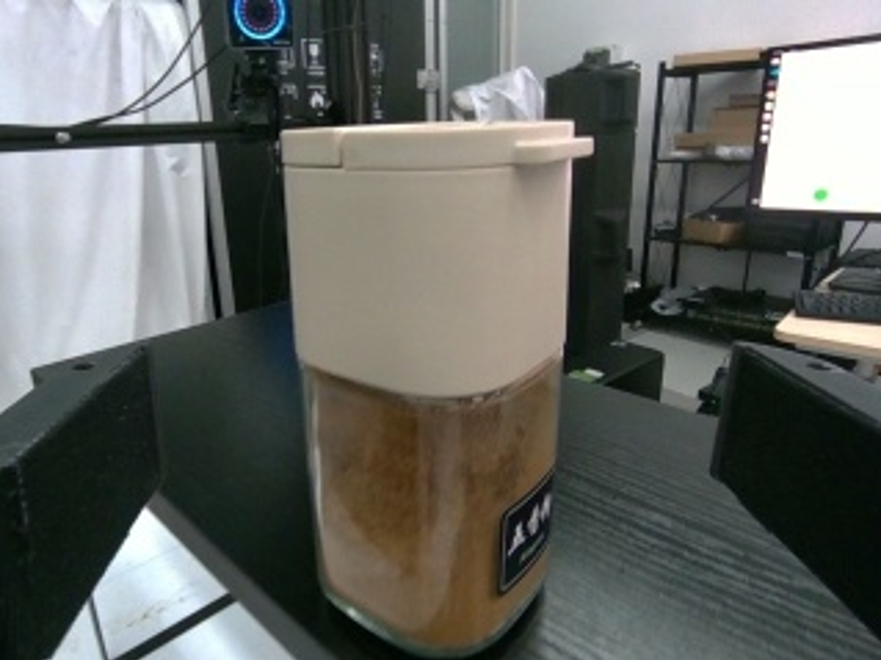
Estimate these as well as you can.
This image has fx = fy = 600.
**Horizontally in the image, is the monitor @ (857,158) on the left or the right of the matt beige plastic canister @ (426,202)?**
right

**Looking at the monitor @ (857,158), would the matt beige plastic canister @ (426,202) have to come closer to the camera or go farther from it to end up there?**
farther

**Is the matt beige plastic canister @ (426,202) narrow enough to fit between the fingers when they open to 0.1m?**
Yes.

